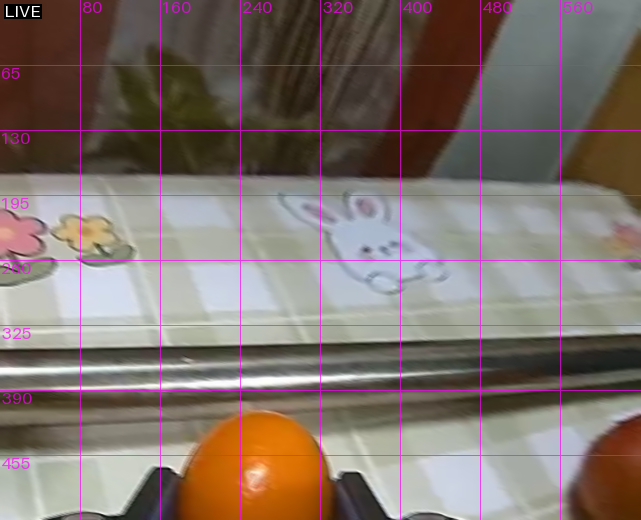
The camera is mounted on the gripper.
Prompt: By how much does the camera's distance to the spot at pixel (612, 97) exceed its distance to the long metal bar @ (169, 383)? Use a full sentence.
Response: With the long metal bar @ (169, 383) set to zero depth, the spot at pixel (612, 97) sits at 361 mm.

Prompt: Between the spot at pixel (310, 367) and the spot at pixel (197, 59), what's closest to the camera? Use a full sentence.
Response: Comparing the spot at pixel (310, 367) with the spot at pixel (197, 59), the nearer to the camera is the spot at pixel (310, 367).

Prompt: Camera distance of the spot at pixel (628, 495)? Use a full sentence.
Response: The range from the camera to the spot at pixel (628, 495) is 274 mm.

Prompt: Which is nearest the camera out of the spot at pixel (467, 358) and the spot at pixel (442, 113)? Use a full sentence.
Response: From the camera's viewpoint, the closer of the spot at pixel (467, 358) and the spot at pixel (442, 113) is the spot at pixel (467, 358).

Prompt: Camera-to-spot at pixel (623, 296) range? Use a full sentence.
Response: The spot at pixel (623, 296) appears at a camera distance of 474 mm.

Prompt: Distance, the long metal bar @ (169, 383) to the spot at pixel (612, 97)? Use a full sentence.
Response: The distance from the long metal bar @ (169, 383) to the spot at pixel (612, 97) is 520 mm.

